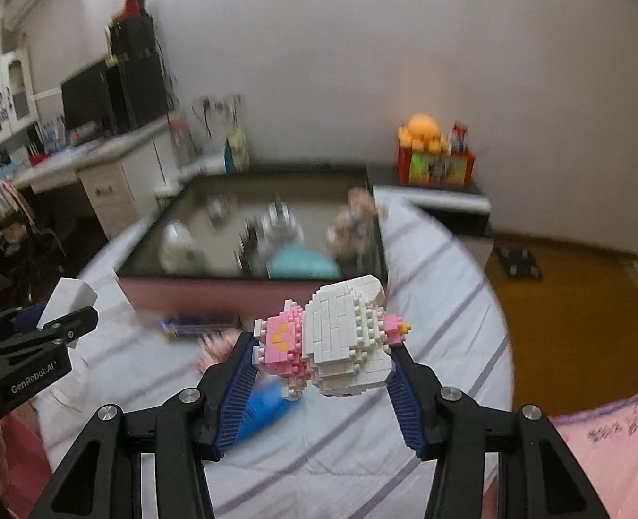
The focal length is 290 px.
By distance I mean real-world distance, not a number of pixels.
Measure the spot at (493, 343) to the spot at (481, 96), straight line.
131.2 cm
Estimate the camera's range to the spot at (140, 359).
23.4 cm
28 cm: is the spot at (192, 202) farther than that from the camera? Return a boolean.
true
Given the spot at (493, 343) and the spot at (520, 429), return the one farther from the camera.
the spot at (493, 343)
For the log: distance between the spot at (283, 233) and the spot at (520, 429)?
27.9 cm
